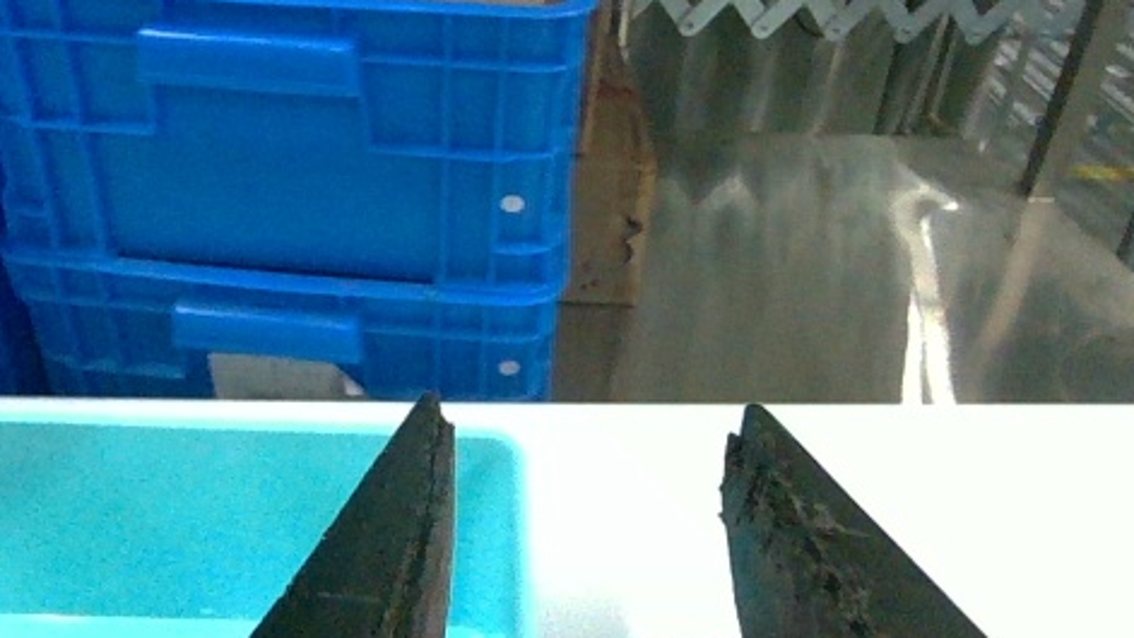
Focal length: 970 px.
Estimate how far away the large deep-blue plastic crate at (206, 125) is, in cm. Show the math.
Actual size: about 30.7 cm
Edges: (0, 155), (581, 71)
Size in pixels = sqrt((581 - 0)^2 + (155 - 71)^2) = 587 px
Depth = focal length * actual size / size in pixels = 970 * 30.7 / 587 = 50.7 cm
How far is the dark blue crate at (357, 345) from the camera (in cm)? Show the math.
Actual size: about 29.8 cm
Edges: (34, 320), (550, 360)
Size in pixels = sqrt((550 - 34)^2 + (360 - 320)^2) = 518 px
Depth = focal length * actual size / size in pixels = 970 * 29.8 / 518 = 55.8 cm
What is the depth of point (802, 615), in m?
0.077
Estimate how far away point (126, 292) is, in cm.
53.7
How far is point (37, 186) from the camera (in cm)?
51.1
